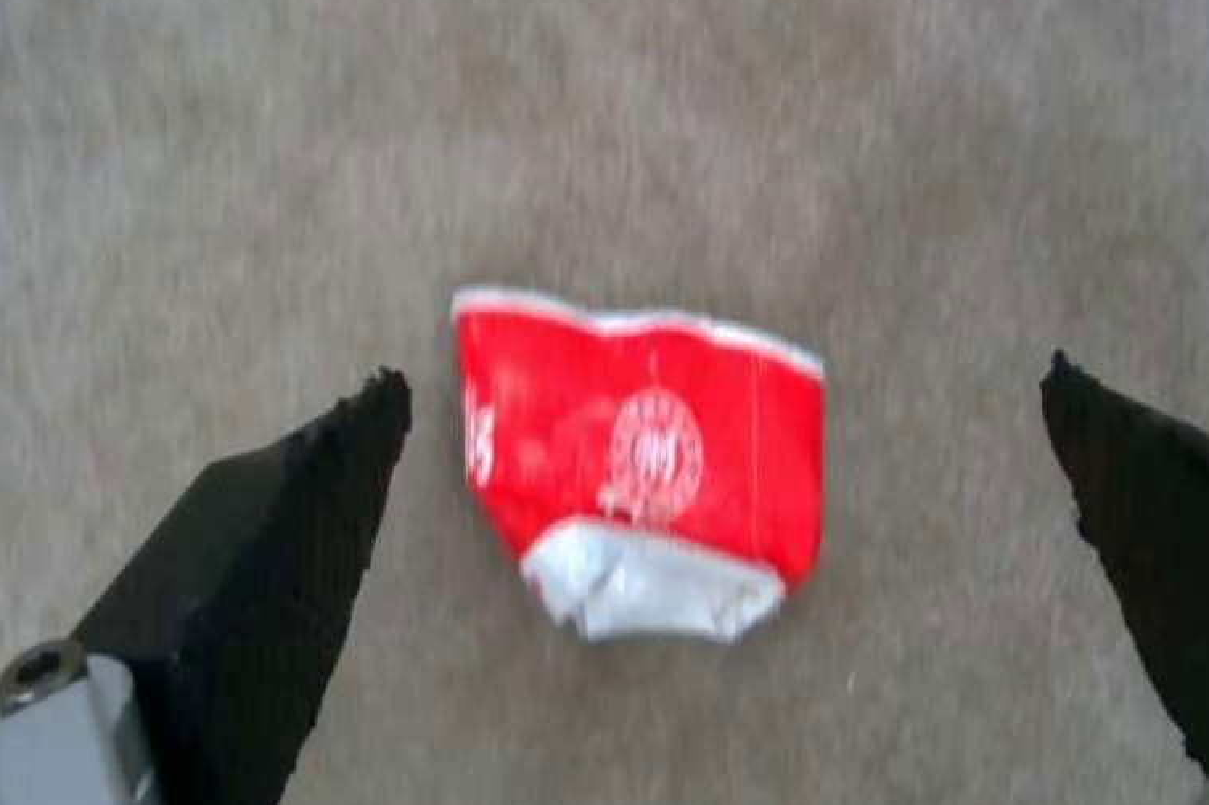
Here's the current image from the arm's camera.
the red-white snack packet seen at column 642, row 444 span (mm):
148
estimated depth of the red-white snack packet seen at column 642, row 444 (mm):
310
